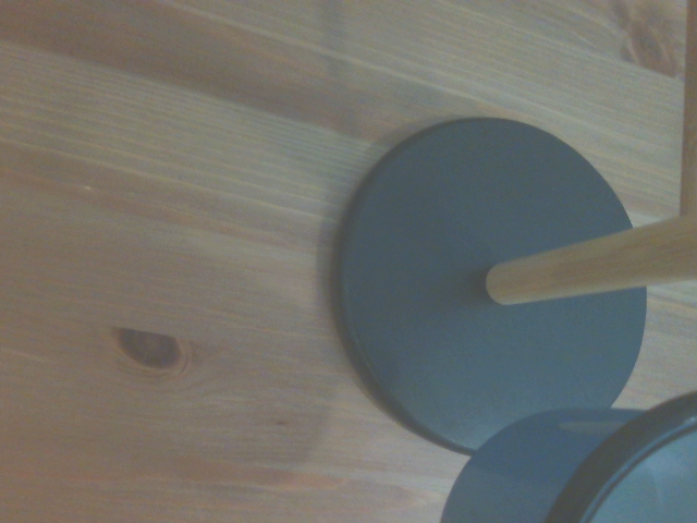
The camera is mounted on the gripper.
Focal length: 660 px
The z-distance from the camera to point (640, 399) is 0.332 m.
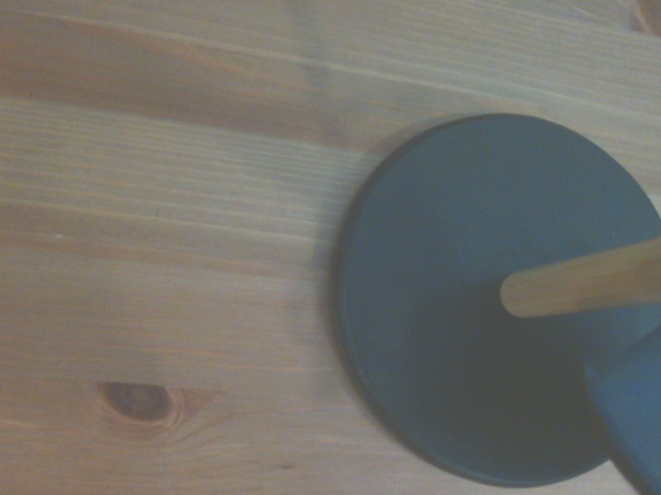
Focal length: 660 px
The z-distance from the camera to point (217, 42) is 0.278 m.
